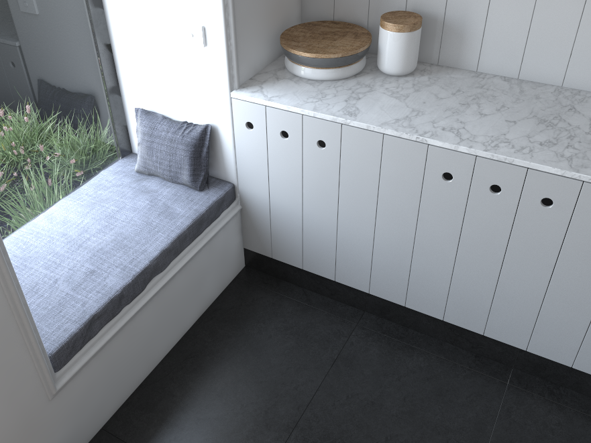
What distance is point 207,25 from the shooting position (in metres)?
2.09

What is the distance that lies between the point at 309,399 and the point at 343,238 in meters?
0.62

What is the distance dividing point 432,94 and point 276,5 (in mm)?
713

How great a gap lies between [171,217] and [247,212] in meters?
0.37

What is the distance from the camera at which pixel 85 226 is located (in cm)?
224

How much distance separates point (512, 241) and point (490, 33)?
2.59 feet

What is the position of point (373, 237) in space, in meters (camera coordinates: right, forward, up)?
(0.29, 2.27, -0.06)

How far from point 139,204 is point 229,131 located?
0.46 m

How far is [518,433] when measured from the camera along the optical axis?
210cm

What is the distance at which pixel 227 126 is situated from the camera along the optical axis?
2.32m

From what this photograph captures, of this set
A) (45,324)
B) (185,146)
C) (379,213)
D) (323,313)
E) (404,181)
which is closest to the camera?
(45,324)

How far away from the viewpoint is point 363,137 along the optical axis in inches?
80.0

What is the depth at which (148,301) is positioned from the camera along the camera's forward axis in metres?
2.12

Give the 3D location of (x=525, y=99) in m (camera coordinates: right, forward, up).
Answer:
(0.81, 2.12, 0.43)

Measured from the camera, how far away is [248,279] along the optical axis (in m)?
2.69

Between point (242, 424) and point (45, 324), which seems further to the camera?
point (242, 424)

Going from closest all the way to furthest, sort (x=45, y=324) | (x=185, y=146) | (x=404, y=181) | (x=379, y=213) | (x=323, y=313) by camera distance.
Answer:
(x=45, y=324) < (x=404, y=181) < (x=379, y=213) < (x=185, y=146) < (x=323, y=313)

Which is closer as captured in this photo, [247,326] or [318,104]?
[318,104]

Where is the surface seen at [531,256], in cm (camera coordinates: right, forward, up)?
(77, 199, -11)

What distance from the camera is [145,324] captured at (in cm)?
216

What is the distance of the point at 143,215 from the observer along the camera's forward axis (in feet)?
7.51

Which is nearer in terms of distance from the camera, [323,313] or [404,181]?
[404,181]

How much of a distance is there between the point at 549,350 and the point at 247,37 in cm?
158
